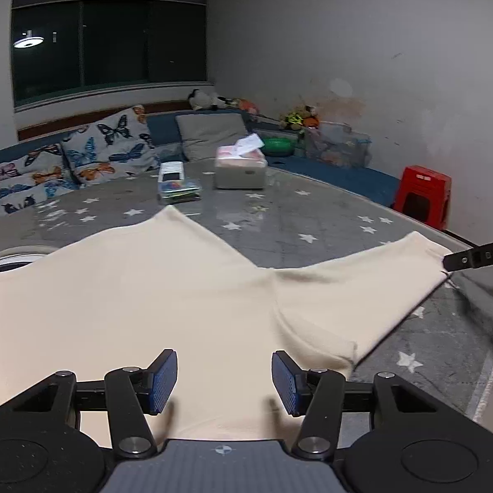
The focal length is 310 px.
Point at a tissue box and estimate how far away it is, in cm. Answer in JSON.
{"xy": [235, 171], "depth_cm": 49.4}
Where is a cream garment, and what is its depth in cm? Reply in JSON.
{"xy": [118, 296], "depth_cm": 25.9}
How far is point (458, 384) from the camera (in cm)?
17.1
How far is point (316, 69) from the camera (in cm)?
189.6
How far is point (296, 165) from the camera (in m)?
1.866
